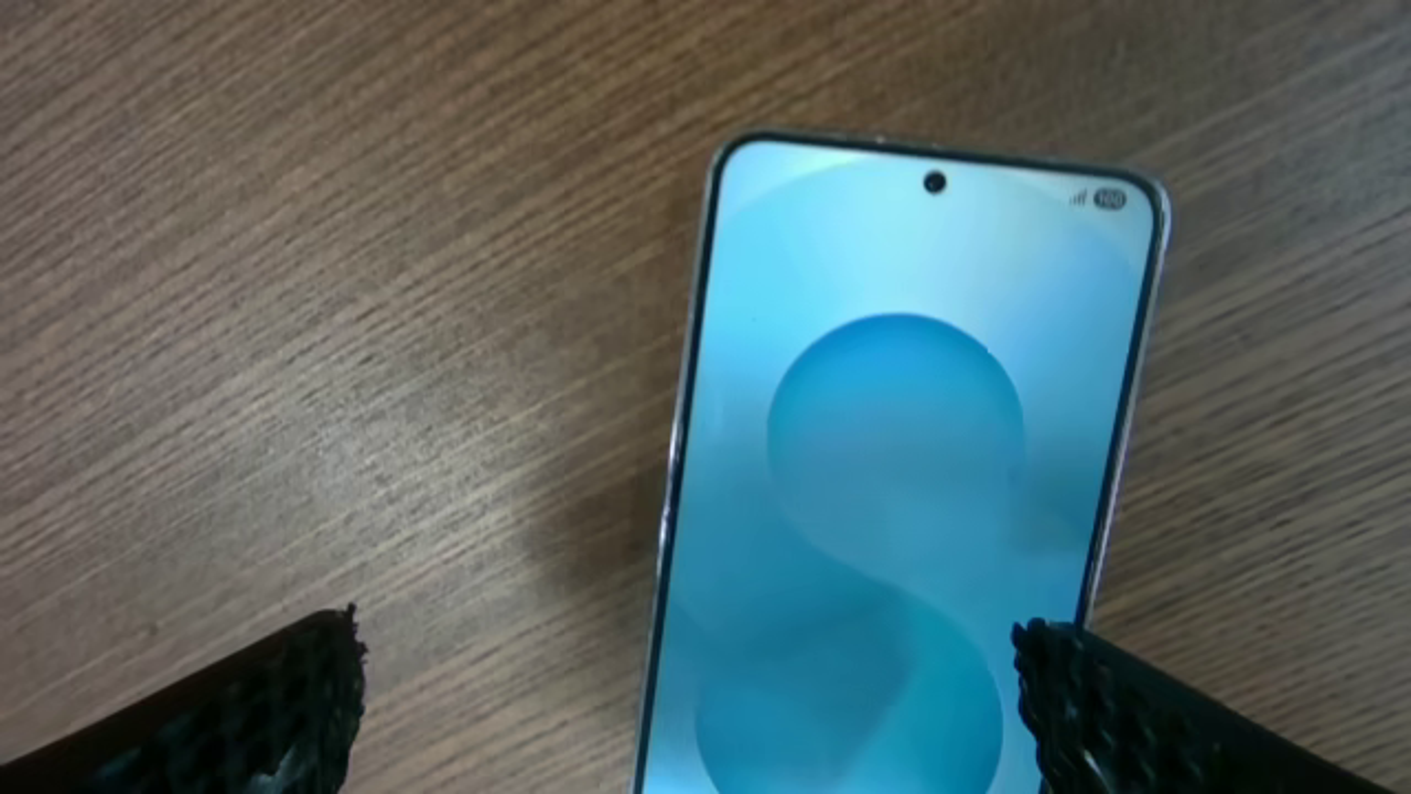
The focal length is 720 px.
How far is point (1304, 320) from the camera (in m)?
0.115
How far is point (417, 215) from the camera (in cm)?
12.7
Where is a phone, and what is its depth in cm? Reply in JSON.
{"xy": [929, 276], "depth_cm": 11.1}
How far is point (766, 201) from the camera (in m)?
0.113
